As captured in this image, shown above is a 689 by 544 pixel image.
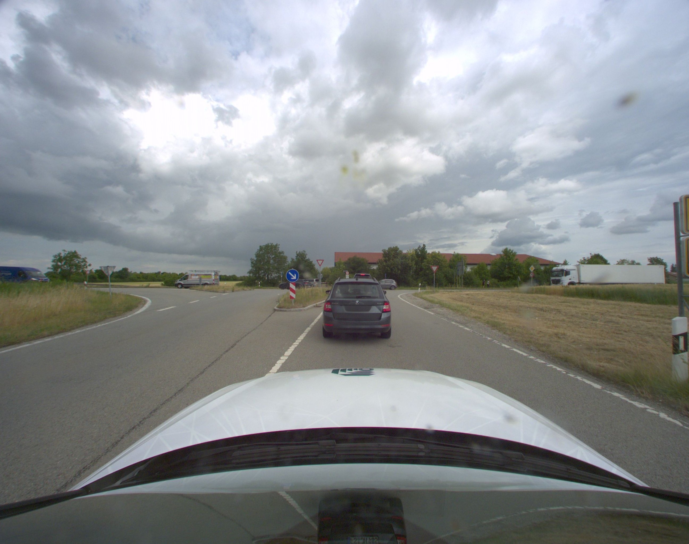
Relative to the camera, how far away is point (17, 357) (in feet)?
16.6

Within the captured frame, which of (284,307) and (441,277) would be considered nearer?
(284,307)

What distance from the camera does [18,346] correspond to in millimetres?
6047

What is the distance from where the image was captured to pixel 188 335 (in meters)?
6.65

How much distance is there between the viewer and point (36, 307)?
36.5 feet

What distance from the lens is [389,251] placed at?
50.9 m

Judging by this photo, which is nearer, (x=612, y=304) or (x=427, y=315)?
(x=427, y=315)

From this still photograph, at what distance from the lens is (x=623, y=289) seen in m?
18.3

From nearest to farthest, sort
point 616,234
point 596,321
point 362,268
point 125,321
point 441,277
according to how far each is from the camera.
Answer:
point 616,234
point 125,321
point 596,321
point 441,277
point 362,268

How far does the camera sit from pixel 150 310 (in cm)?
1190

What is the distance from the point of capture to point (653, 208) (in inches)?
165

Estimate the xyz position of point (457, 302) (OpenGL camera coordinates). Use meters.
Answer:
(7.05, -2.06, -16.83)

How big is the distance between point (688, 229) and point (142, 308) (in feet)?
59.0

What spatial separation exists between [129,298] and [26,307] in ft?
23.7

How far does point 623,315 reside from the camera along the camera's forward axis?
36.8ft

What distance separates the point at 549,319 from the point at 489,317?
2.33 m

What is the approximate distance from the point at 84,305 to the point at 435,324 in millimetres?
16146

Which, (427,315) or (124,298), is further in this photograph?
(124,298)

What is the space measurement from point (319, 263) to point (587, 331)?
22450 mm

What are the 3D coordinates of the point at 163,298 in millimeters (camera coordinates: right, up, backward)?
(-13090, -1948, -18199)

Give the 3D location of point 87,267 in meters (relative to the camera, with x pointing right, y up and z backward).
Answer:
(-48.04, 0.56, -47.22)

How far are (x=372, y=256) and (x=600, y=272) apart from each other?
4745cm

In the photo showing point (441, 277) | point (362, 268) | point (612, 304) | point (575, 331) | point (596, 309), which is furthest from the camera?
point (362, 268)
